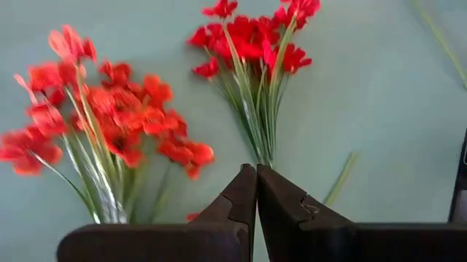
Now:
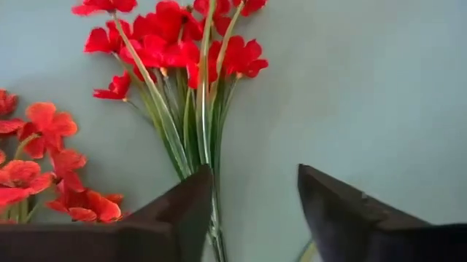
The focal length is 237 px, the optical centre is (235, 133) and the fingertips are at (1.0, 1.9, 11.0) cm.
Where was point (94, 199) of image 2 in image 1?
[191, 143]
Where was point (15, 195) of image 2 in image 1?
[159, 128]
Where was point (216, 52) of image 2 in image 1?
[276, 52]
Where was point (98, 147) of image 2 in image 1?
[189, 111]
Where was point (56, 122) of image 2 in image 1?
[160, 90]
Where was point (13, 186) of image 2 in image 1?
[155, 123]
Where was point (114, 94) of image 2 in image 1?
[209, 72]
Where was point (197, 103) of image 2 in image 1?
[270, 84]
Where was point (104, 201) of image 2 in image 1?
[200, 145]
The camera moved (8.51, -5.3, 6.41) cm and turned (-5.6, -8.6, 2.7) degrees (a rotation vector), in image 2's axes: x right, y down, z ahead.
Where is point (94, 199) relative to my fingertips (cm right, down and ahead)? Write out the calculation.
Match in image 1: (191, 143)
Lens distortion: small
With the camera's turn undone = (191, 143) rotated by (5.6, 8.6, -2.7) degrees = (227, 121)
Disparity in x = 227 - 94 = 133 px
Pixels from centre = 227 - 235 = -8 px
Depth = (focal length * move right - pixels from centre * move ahead) / disparity = (237 * 8.51 - (-8) * 6.41) / 133 = (2016.87 - (-51.28)) / 133 = 2068.15 / 133 = 15.6 cm
Right of the camera = (x - centre x) * depth / focal length = (94 - 235) * 15.6 / 237 = -9.3 cm
Down from the camera = (y - centre y) * depth / focal length = (199 - 133) * 15.6 / 237 = 4.3 cm
Offset = (right, down, depth) - fingertips = (-9.3, 4.3, 15.6) - (1.0, 1.9, 11.0) = (-10.3, 2.4, 4.6) cm
Would closing now pinch that exact spot? no
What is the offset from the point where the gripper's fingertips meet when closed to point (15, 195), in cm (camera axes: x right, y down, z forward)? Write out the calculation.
Match in image 1: (159, 128)
Lens distortion: small
With the camera's turn undone = (159, 128) rotated by (5.6, 8.6, -2.7) degrees = (196, 108)
Disparity in x = 196 - 15 = 181 px
Pixels from centre = 196 - 235 = -39 px
Depth = (focal length * move right - pixels from centre * move ahead) / disparity = (237 * 8.51 - (-39) * 6.41) / 181 = (2016.87 - (-249.99)) / 181 = 2266.86 / 181 = 12.5 cm
Right of the camera = (x - centre x) * depth / focal length = (15 - 235) * 12.5 / 237 = -11.6 cm
Down from the camera = (y - centre y) * depth / focal length = (195 - 133) * 12.5 / 237 = 3.3 cm
Offset = (right, down, depth) - fingertips = (-11.6, 3.3, 12.5) - (1.0, 1.9, 11.0) = (-12.6, 1.4, 1.5) cm
Would closing now pinch that exact spot? no
